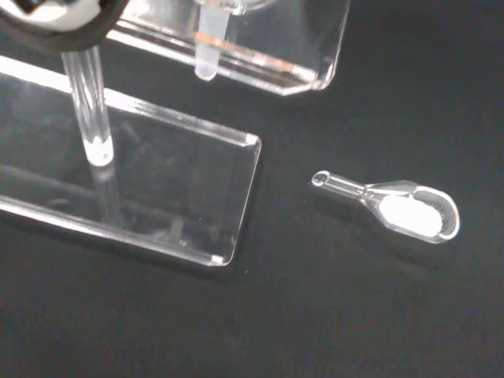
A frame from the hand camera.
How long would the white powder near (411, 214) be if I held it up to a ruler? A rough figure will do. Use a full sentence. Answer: At its longest, the white powder near (411, 214) measures roughly 2 inches.
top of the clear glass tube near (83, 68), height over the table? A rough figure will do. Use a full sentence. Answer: Measured up from the table, the highest point of the clear glass tube near (83, 68) is at 4 inches.
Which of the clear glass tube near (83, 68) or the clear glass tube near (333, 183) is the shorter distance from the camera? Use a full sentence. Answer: Out of the clear glass tube near (83, 68) and the clear glass tube near (333, 183), closest to the camera is the clear glass tube near (83, 68).
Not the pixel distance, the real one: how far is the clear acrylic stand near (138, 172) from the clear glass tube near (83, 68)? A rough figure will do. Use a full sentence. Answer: Taking depth into account, the clear acrylic stand near (138, 172) and the clear glass tube near (83, 68) are 4 inches apart.
